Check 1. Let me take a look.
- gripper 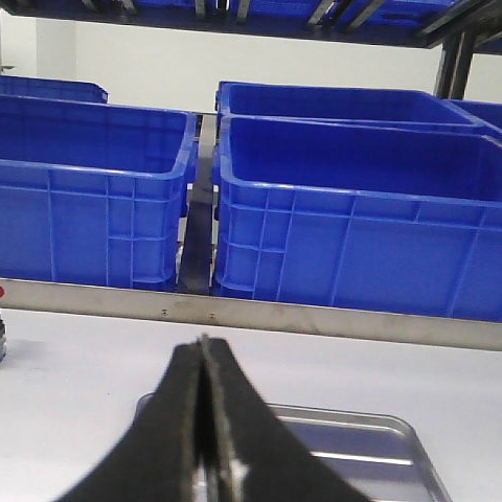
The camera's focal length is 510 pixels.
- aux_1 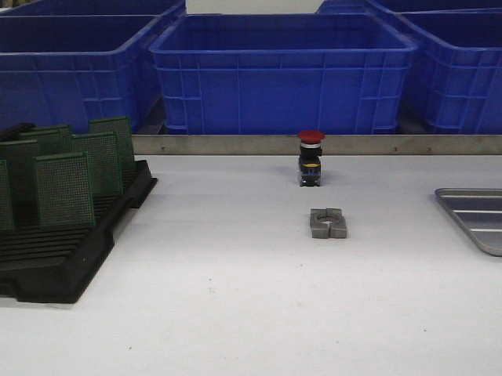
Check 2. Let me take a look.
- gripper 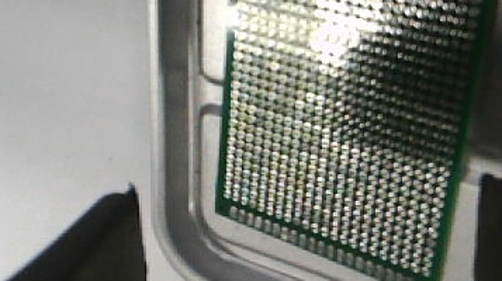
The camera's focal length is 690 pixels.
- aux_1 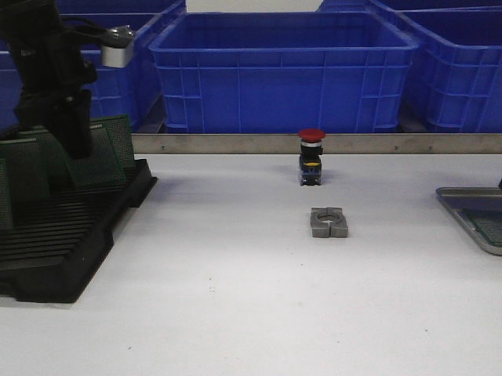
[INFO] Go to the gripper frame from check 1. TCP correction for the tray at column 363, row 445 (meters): right 0.134, down 0.235
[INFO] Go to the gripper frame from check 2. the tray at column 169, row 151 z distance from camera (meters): 0.180
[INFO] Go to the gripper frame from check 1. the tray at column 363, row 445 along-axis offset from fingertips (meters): 0.240
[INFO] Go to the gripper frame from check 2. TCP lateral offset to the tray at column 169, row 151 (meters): left 0.036
